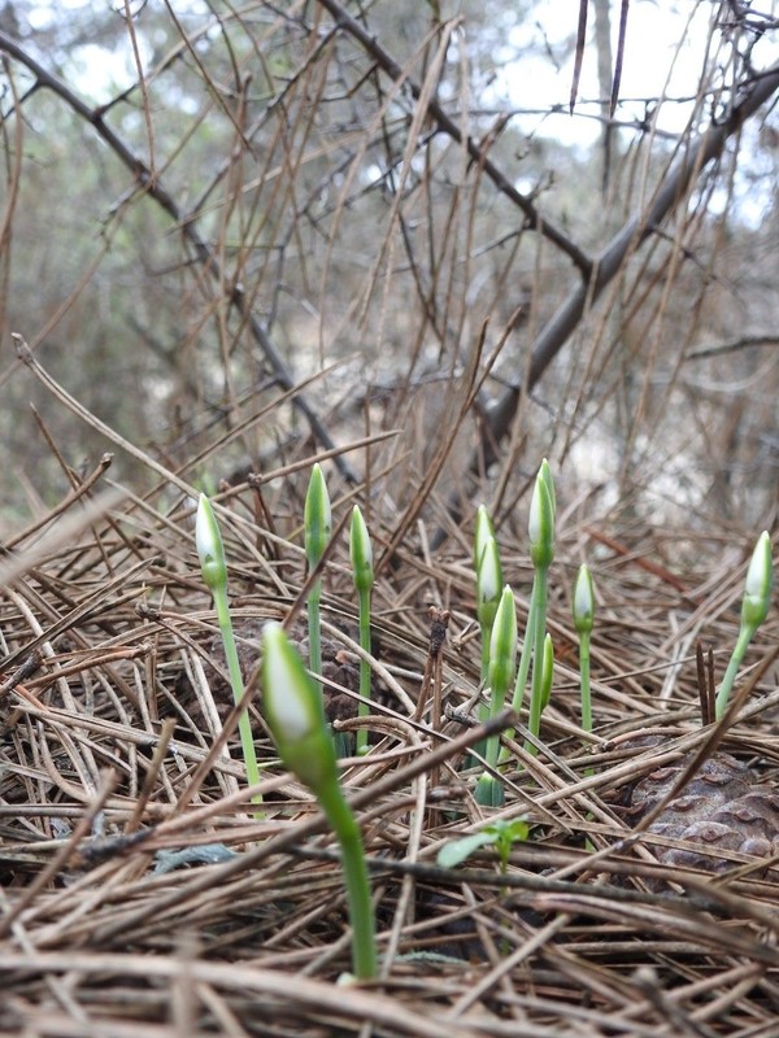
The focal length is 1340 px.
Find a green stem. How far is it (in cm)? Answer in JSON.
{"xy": [238, 689], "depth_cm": 38.2}
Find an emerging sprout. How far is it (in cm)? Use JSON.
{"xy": [317, 776], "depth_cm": 25.9}
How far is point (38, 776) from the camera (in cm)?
37.9
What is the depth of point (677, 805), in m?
0.379
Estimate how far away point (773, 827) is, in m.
0.373
